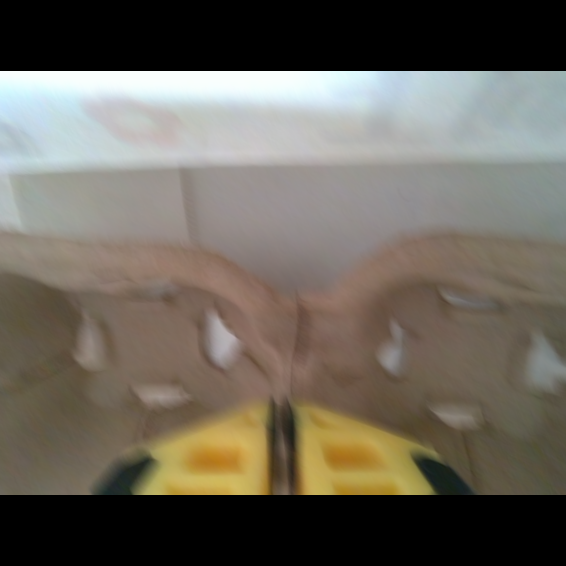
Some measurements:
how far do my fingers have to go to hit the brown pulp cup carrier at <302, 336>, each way 0.005 m to the right / 0.014 m up / 0.018 m forward.
